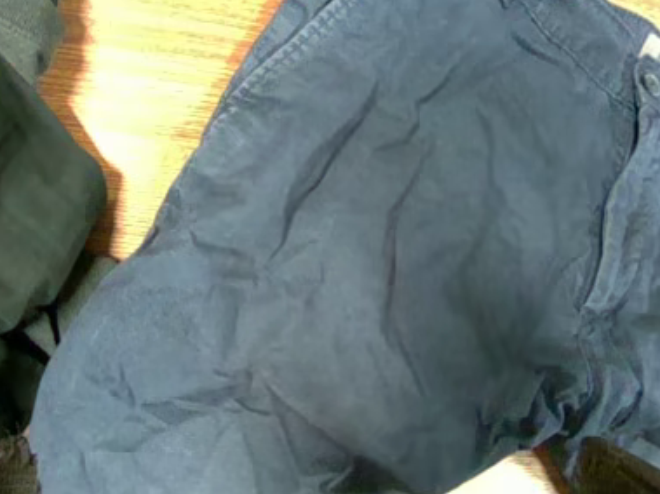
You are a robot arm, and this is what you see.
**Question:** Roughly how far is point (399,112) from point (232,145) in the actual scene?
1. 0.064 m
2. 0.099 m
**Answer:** 2

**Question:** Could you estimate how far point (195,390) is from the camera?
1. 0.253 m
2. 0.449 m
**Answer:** 1

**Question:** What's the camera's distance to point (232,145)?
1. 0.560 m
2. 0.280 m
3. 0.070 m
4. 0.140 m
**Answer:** 2

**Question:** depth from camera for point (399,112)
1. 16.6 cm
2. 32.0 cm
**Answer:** 2

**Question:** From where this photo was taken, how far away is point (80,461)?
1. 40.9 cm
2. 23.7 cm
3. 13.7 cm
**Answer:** 2

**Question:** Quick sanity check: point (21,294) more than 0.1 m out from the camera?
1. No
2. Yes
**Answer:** 2

